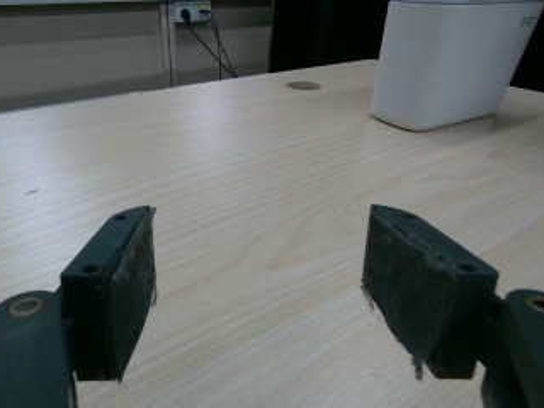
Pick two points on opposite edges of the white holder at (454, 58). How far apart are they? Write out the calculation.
Real size: about 14.3 cm
Opposite edges: (378, 65), (517, 65)
Size in the image = 517 - 378 = 139 px
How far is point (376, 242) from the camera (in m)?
0.09
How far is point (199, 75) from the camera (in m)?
1.69
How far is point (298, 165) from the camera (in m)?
0.29
